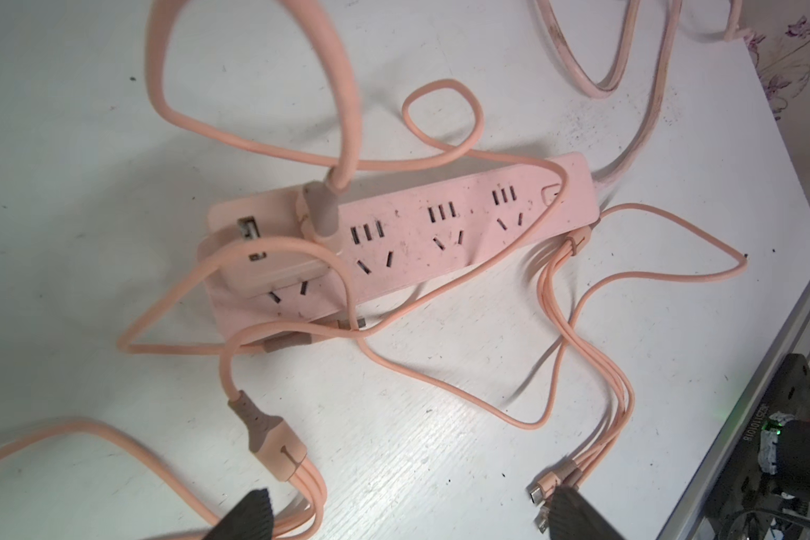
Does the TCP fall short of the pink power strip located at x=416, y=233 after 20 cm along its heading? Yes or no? no
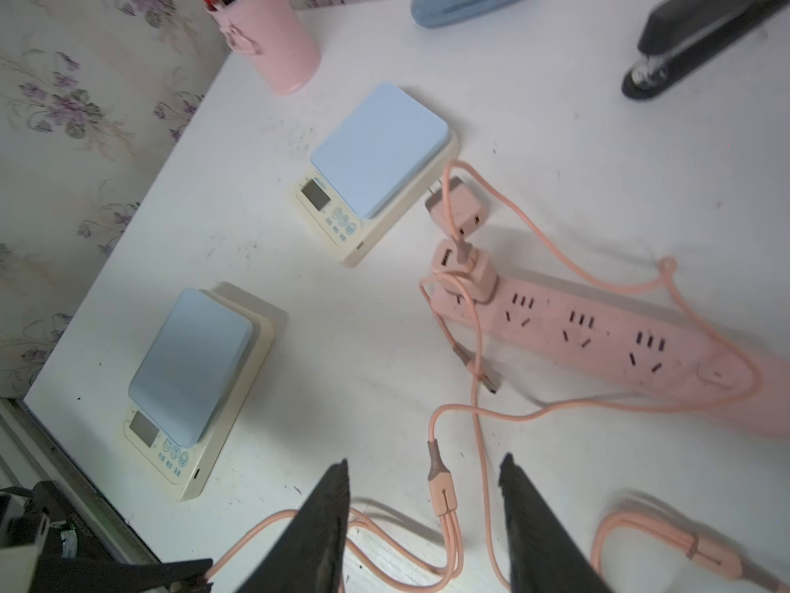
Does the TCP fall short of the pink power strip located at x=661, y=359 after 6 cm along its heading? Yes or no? yes
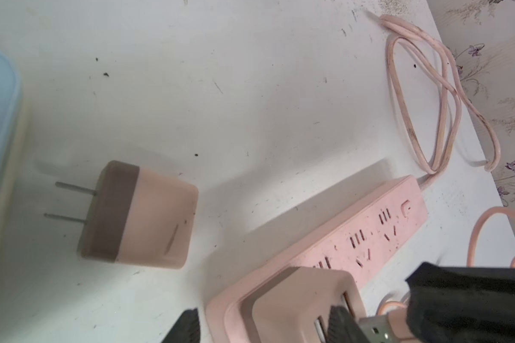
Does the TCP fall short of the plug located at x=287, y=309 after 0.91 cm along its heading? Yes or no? yes
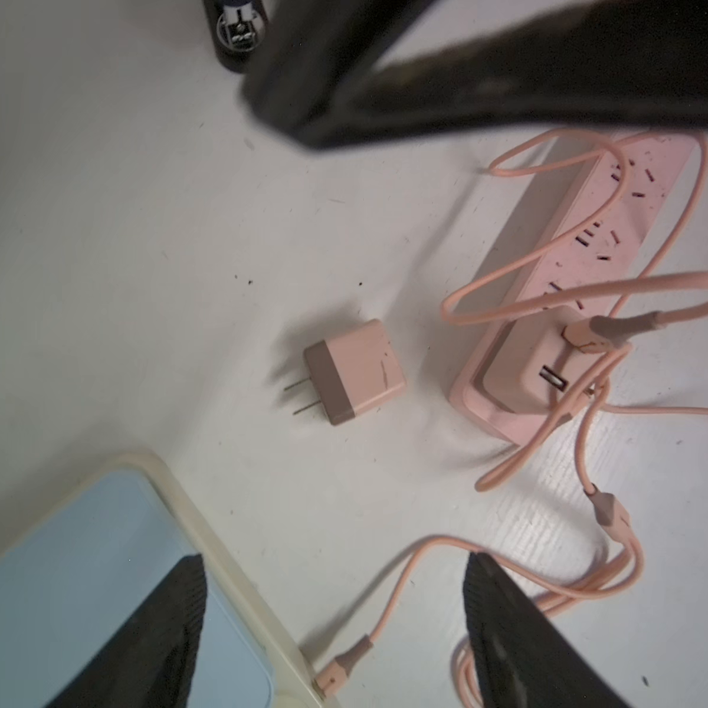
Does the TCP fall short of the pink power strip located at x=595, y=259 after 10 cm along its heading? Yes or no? yes
